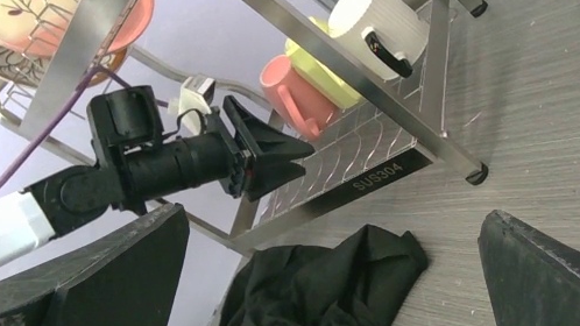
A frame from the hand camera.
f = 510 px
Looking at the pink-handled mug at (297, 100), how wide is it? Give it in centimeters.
5.7 centimeters

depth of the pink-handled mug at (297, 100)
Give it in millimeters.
681 millimeters

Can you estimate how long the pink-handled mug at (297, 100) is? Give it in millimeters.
118 millimeters

